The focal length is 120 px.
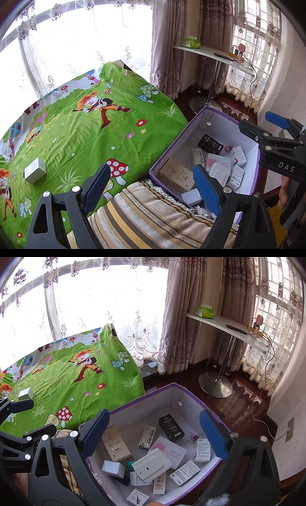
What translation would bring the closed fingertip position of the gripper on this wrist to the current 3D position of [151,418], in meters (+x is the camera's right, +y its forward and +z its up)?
(-0.011, 0.246, -0.104)

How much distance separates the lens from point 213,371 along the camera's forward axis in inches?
56.55

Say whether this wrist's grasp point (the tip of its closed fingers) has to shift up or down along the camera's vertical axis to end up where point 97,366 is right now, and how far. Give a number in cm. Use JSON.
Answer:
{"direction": "up", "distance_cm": 7.6}

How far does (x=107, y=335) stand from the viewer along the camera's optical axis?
1.575ft

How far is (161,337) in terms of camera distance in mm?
1028

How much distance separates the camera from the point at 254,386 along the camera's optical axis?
110.3cm

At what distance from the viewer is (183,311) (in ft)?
2.667

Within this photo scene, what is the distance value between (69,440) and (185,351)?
117.0cm

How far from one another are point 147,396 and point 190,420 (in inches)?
6.42

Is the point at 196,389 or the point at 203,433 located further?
the point at 196,389

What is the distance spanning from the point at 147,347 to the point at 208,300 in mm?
794

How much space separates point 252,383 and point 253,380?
0.045 m

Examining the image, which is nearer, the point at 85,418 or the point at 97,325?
the point at 85,418

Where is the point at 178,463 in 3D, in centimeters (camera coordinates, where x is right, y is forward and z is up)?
(6.1, 23.4, -22.3)

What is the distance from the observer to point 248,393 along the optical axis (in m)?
1.181

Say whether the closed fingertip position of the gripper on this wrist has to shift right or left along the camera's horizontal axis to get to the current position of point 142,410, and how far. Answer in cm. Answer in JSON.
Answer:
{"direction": "left", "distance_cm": 3.8}

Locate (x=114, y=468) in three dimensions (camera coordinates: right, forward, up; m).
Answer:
(-0.093, 0.196, -0.211)

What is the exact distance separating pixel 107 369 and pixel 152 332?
73.0cm

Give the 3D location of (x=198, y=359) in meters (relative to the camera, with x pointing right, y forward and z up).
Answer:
(0.549, 1.399, 0.207)

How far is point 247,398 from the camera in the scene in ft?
3.669

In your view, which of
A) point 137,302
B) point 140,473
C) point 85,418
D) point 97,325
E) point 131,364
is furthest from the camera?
point 137,302

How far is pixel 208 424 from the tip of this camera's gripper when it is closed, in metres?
0.061

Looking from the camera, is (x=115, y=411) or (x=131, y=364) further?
(x=131, y=364)

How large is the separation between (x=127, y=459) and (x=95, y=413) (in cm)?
15.0

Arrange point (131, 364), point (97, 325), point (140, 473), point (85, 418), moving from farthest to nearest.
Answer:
point (97, 325), point (131, 364), point (85, 418), point (140, 473)

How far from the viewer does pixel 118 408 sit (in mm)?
275

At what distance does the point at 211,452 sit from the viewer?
252 mm
